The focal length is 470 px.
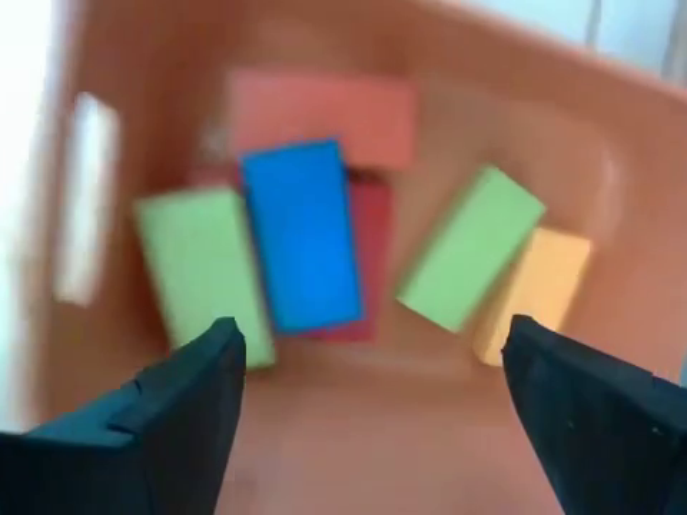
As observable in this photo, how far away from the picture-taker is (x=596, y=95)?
0.16 m

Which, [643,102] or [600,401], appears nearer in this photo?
[600,401]

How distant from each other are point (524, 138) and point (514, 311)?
0.226 feet

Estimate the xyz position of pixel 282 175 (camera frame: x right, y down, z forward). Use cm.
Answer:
(-1.8, -2.4, 13.7)

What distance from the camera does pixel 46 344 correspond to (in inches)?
3.85

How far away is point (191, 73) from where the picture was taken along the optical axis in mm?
146

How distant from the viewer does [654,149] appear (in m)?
0.18

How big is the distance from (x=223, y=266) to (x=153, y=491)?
0.08m

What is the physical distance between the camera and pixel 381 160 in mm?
159

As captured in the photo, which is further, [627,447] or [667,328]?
[667,328]

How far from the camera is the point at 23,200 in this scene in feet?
0.49

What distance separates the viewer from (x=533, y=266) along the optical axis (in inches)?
7.26

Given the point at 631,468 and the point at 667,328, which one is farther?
the point at 667,328

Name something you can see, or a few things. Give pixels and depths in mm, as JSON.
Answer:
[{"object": "salmon tray", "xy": [670, 158], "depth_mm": 175}]

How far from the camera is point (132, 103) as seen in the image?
12.4 cm

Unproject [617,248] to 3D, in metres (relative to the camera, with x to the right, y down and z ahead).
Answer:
(0.116, -0.004, 0.198)

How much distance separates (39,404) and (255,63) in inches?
4.57

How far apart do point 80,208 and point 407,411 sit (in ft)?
0.47
